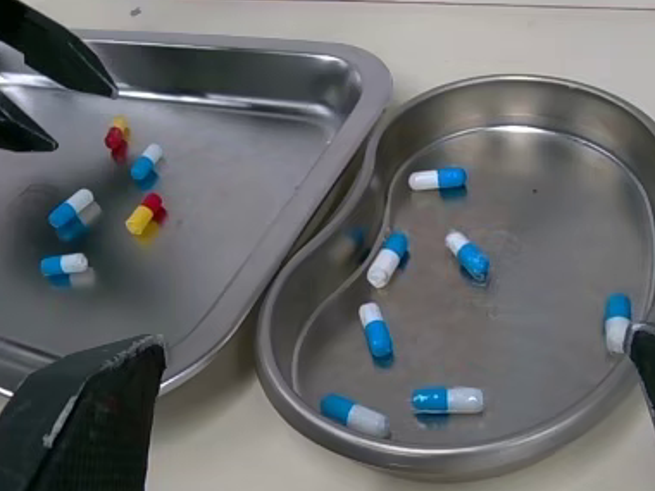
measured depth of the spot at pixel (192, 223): 28.5 cm
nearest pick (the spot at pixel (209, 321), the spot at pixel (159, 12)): the spot at pixel (209, 321)
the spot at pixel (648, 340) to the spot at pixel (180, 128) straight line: 28.2 cm
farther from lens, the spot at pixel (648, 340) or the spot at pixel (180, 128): the spot at pixel (180, 128)
